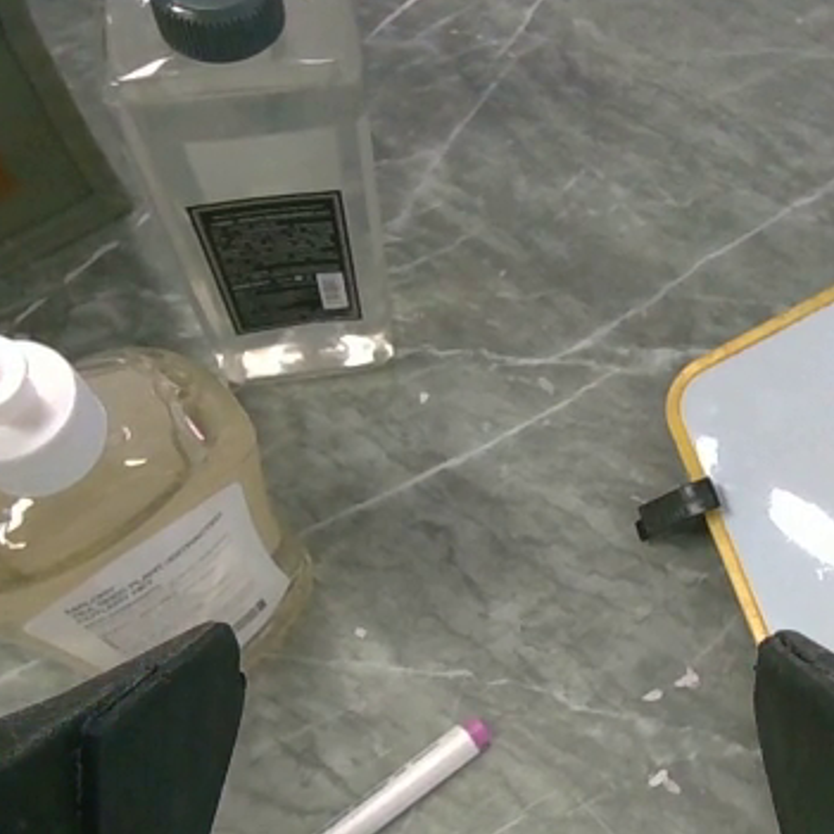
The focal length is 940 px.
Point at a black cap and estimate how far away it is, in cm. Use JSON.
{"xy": [217, 15], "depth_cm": 24.7}
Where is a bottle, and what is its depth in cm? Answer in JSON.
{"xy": [234, 62], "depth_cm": 25.9}
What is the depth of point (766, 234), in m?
0.46
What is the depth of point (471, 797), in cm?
35.0
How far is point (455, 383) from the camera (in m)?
0.41
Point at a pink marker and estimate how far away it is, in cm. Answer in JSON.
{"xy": [464, 740], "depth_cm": 34.9}
